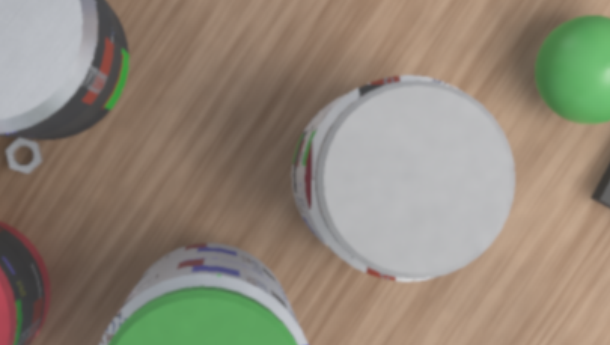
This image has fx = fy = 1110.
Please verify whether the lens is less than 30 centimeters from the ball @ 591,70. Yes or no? No
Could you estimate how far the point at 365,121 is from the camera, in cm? 36.4
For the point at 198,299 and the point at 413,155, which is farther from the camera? point at 413,155
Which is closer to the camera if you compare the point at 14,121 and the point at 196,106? point at 14,121
